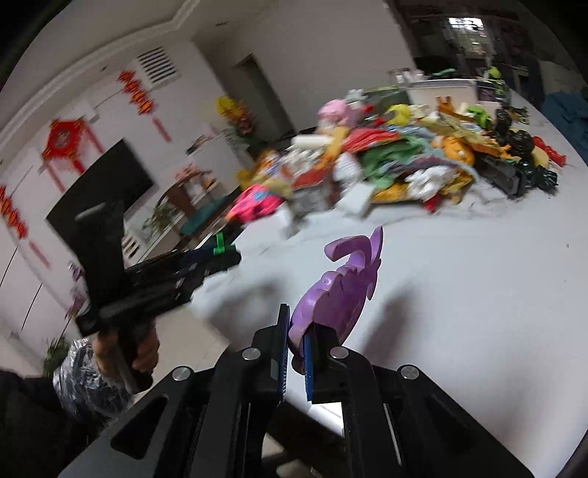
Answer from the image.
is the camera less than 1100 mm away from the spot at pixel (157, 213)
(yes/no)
no
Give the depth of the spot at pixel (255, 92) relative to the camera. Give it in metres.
Around 3.096 m.
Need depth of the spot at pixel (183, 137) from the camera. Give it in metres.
Maybe 2.163 m.
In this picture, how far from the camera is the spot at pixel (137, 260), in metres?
Depth: 1.972 m.
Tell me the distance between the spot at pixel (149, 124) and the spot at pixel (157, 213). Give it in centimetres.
It comes to 105.8 cm.
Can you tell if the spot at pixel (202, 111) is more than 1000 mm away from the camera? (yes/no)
yes
